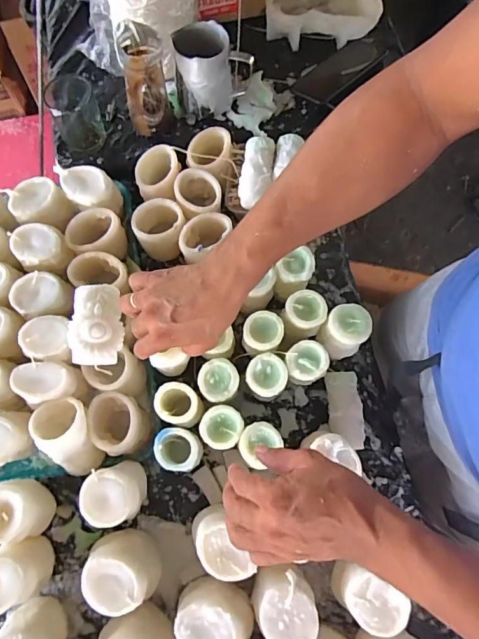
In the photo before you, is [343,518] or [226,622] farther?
[226,622]

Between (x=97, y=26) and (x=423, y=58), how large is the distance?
1.729 feet

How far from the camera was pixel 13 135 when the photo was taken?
1407 mm

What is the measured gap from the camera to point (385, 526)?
0.346m

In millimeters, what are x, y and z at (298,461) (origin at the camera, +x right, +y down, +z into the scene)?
(51, 127, 396)

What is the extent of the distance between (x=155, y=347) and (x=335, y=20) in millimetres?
619

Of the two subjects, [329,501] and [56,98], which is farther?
[56,98]

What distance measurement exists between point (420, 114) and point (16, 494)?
1.823 feet

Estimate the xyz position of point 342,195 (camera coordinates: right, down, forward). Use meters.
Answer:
(0.091, -0.111, 0.390)

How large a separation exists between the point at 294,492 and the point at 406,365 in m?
0.221

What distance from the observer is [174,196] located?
0.602m

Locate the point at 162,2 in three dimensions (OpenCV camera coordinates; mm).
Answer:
(-108, -441, 574)

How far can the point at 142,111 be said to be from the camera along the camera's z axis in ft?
2.052

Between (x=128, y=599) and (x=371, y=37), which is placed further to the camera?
(x=371, y=37)

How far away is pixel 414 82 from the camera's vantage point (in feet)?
1.111

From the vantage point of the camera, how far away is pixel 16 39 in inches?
47.86

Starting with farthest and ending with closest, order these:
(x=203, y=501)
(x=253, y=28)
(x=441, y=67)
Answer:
(x=253, y=28), (x=203, y=501), (x=441, y=67)

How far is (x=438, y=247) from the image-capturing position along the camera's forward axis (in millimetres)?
1448

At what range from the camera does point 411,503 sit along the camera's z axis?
1.908ft

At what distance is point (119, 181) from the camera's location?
2.212 ft

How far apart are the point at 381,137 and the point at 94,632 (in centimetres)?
64.0

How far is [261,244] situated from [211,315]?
84 mm

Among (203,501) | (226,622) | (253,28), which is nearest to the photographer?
(226,622)
